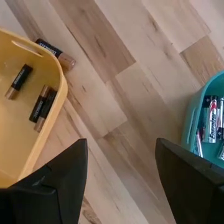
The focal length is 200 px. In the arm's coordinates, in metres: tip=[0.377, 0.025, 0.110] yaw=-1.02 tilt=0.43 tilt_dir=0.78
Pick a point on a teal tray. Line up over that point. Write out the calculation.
Teal tray: at (198, 106)
Going straight down, the gripper lands at: (126, 136)
Gap right in the image ≈ 0.061 m
Gap up in the image ≈ 0.028 m
Image right, in the arm's axes = (cos(yaw), sin(yaw)) = (cos(-1.02), sin(-1.02)) = (0.523, -0.852)
Image up, in the arm's axes = (-sin(yaw), cos(yaw)) = (0.852, 0.523)
Move = gap right × image right + gap up × image up = 0.061 × (0.523, -0.852) + 0.028 × (0.852, 0.523) = (0.056, -0.037) m
Target = tip + move = (0.377, 0.025) + (0.056, -0.037) = (0.433, -0.012) m
Distance to move = √(0.056² + (-0.037)²) = 0.067 m
Already lined up (within 0.02 m)? 0.067 ≥ 0.02, so no
